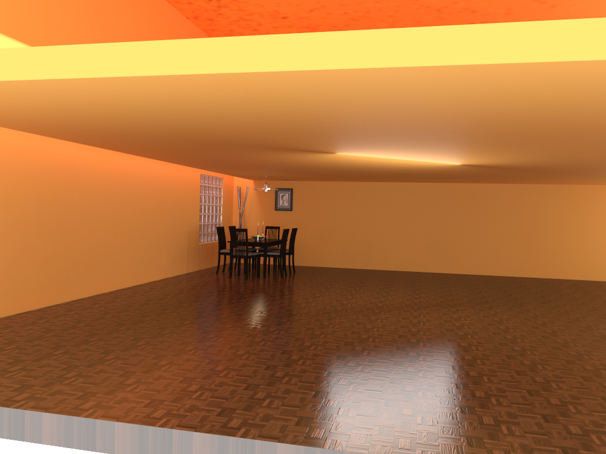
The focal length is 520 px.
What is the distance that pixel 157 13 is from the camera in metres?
7.62

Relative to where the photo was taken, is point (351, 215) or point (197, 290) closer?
point (197, 290)

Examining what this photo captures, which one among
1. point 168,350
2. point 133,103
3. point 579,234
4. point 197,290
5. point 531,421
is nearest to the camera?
point 531,421

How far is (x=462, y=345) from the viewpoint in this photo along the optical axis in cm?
438

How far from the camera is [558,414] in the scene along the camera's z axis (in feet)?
9.48

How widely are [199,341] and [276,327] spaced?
2.77ft

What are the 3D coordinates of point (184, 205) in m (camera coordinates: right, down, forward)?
(-1.96, -0.36, 8.69)

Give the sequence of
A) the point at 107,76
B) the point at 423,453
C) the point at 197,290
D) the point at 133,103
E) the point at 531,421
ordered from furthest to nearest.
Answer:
the point at 197,290
the point at 133,103
the point at 531,421
the point at 107,76
the point at 423,453

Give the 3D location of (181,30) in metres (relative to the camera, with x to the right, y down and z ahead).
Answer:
(-1.94, -3.14, 8.38)

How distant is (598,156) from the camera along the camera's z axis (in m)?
5.26

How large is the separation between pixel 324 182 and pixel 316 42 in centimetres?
812

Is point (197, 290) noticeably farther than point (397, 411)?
Yes

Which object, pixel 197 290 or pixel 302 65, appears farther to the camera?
pixel 197 290

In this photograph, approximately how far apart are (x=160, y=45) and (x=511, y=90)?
175cm

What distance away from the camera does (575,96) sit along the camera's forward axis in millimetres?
2720

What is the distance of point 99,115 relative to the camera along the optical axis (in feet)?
12.1

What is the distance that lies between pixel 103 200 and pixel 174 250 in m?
2.08

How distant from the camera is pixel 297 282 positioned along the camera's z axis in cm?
802

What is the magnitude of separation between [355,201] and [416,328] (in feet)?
18.3

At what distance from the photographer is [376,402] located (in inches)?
118

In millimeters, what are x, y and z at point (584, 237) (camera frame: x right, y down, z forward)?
(5065, 197, 9427)

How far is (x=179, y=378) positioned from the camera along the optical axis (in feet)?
10.9

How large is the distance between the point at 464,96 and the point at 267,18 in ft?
21.0
